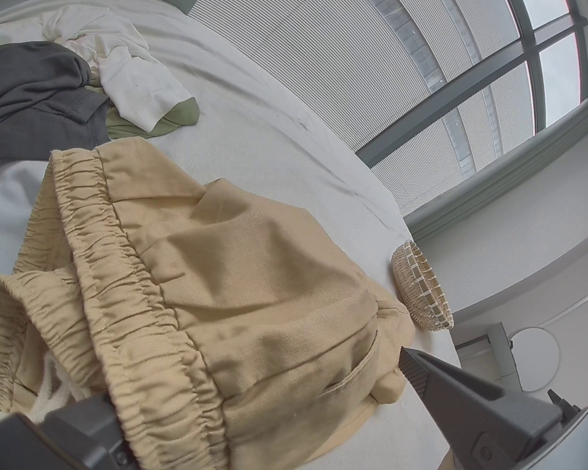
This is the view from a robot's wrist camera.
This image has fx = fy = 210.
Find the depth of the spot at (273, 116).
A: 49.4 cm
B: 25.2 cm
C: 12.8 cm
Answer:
A
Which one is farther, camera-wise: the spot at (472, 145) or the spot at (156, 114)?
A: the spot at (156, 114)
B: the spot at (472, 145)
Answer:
B
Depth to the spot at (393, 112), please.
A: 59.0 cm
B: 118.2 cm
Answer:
B
